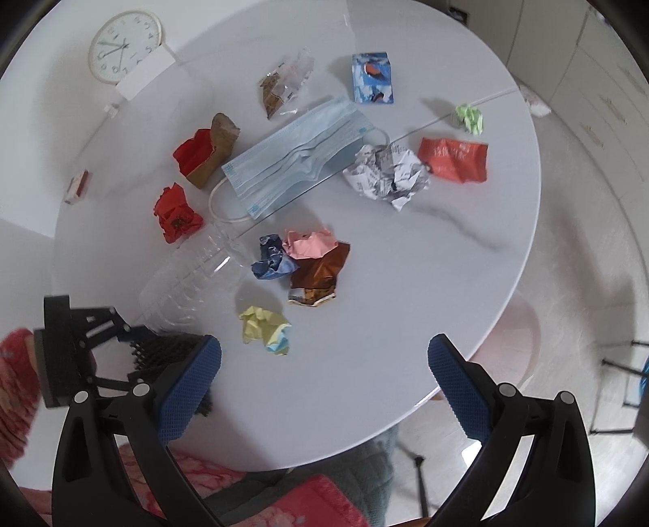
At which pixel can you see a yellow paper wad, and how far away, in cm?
(266, 328), 21.3 cm

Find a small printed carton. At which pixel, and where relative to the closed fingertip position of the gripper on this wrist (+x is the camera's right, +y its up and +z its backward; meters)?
[372,78], offset (0.061, 0.274, -0.116)

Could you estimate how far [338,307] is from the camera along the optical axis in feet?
0.732

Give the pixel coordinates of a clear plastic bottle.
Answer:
(191, 284)

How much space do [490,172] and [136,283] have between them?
0.475 metres

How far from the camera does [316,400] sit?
21.0 cm

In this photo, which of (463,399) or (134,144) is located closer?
(463,399)

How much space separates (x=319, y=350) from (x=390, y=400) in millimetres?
81

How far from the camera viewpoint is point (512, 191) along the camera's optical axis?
0.204m

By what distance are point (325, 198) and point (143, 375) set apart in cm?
29.8

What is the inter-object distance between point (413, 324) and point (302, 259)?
4.50 inches

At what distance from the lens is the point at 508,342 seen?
0.448m

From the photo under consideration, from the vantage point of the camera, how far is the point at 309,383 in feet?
0.706

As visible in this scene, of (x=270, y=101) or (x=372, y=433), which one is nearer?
(x=372, y=433)

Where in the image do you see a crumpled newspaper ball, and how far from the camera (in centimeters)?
(390, 174), 19.4 centimeters

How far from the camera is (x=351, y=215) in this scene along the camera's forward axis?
237 millimetres

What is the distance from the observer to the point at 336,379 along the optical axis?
21.1 centimetres

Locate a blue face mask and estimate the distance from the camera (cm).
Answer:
(300,158), 26.1 cm

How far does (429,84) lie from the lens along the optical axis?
0.249 m

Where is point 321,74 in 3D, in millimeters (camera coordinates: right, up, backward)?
(-3, 284, -288)

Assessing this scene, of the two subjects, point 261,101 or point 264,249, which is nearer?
point 264,249

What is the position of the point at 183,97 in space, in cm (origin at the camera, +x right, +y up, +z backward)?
(-28.5, 34.7, -36.1)
